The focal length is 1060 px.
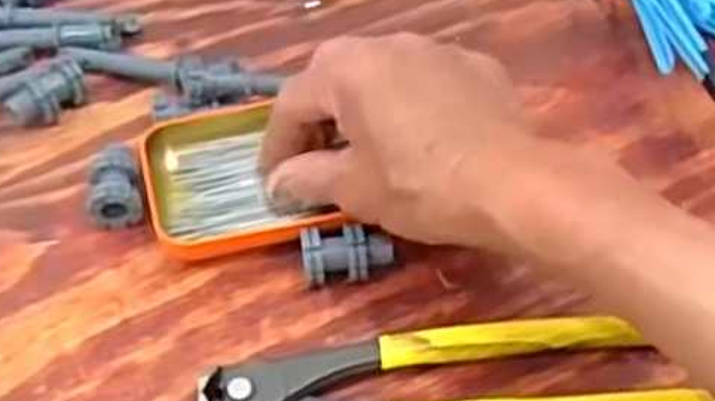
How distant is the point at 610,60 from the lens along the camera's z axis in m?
0.552

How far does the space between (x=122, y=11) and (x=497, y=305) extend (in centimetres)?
27.7

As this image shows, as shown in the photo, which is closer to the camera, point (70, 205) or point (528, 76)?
point (70, 205)

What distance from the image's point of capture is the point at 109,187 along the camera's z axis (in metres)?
0.465

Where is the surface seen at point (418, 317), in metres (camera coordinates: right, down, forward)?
(0.025, 0.049, 0.437)

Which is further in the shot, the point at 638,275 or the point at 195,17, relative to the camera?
the point at 195,17

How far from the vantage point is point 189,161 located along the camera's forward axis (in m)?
0.501

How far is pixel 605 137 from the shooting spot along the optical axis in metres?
0.510

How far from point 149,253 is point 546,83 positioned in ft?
0.719

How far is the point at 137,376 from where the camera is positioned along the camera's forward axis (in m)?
0.420

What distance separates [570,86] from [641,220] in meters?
0.206

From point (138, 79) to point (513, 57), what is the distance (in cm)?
19.4

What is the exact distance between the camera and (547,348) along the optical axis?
0.418 m

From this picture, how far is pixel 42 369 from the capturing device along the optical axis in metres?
0.424

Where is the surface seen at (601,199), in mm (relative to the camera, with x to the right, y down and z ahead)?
(80, 0, 349)

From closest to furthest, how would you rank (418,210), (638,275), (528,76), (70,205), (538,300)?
(638,275)
(418,210)
(538,300)
(70,205)
(528,76)

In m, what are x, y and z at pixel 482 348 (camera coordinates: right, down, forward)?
(0.049, 0.059, 0.416)

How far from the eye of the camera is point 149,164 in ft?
1.562

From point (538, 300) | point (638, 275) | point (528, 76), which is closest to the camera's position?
point (638, 275)

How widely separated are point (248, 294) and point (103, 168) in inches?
3.63

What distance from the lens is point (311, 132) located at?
1.562 feet

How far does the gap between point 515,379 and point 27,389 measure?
0.640 ft
